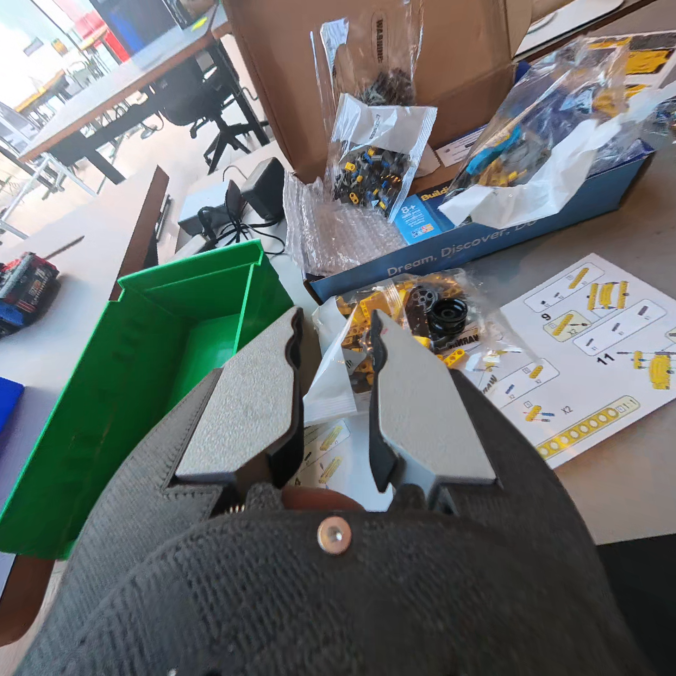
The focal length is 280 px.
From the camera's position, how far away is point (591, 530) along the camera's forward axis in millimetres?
188

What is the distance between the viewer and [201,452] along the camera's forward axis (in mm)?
68

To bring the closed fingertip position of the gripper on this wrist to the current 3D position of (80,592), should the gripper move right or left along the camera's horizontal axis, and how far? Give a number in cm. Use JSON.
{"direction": "left", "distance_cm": 4.2}

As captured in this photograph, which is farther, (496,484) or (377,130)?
(377,130)

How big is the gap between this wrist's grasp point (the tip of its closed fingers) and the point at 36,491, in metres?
0.33

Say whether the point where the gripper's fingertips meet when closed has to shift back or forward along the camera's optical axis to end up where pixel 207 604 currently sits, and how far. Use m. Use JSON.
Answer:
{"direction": "back", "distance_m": 0.110}

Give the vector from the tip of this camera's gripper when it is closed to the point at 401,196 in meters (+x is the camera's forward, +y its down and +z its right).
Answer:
(0.209, -0.166, 0.082)

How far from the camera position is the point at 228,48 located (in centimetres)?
260.5

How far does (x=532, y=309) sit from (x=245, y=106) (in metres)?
2.05

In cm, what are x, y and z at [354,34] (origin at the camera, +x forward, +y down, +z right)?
(31.9, -34.2, 1.8)

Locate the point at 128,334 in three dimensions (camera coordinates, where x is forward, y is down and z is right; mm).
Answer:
(353, -5, -261)

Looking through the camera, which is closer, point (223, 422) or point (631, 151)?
point (223, 422)

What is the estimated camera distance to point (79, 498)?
0.932 feet

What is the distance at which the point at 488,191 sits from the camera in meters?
0.23

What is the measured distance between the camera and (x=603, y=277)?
256 mm

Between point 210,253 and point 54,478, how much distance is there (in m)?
0.27

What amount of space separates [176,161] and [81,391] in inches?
122.76

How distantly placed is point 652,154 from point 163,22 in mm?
2555

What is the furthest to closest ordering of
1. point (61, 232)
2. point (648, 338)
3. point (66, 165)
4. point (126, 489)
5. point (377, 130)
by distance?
point (66, 165), point (61, 232), point (377, 130), point (648, 338), point (126, 489)

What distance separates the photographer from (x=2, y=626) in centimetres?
22.8

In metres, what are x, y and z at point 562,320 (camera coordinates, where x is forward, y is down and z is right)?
(0.251, -0.015, 0.199)

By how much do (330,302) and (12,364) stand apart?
495 mm

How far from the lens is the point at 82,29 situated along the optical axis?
2881 millimetres

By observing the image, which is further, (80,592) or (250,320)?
(250,320)

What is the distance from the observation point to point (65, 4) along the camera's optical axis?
2805 millimetres

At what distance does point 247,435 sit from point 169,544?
0.086 feet

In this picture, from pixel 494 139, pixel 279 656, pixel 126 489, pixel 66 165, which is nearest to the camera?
pixel 279 656
